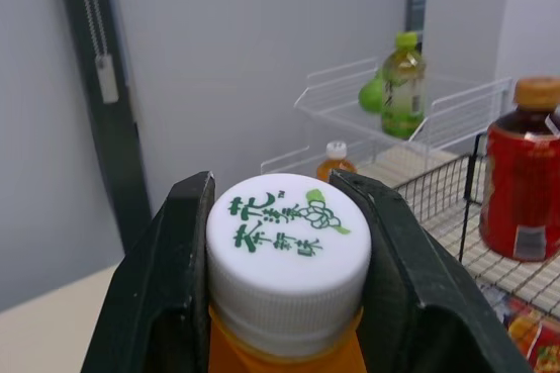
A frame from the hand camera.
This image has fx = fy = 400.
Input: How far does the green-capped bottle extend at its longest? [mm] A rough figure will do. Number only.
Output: 157
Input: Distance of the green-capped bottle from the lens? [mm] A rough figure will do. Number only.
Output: 579
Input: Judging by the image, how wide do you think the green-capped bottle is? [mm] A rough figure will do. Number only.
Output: 57
